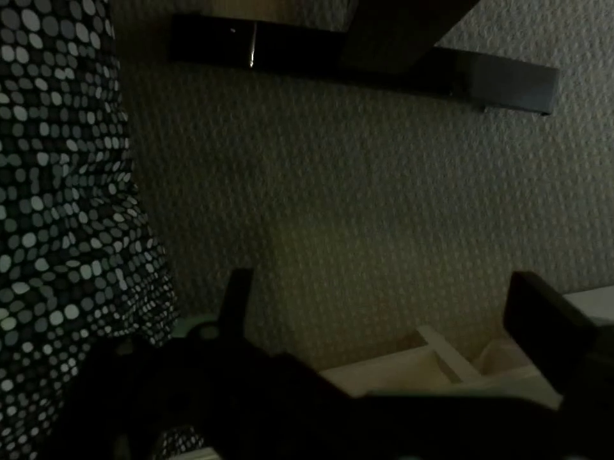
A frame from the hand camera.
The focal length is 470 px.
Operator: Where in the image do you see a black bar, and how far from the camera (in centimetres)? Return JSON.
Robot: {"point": [312, 52], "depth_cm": 72.5}
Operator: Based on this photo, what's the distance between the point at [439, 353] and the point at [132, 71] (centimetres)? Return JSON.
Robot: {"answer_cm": 69.5}
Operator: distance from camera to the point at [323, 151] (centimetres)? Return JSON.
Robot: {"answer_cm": 82.9}
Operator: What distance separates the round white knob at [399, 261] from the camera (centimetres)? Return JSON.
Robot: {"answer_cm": null}
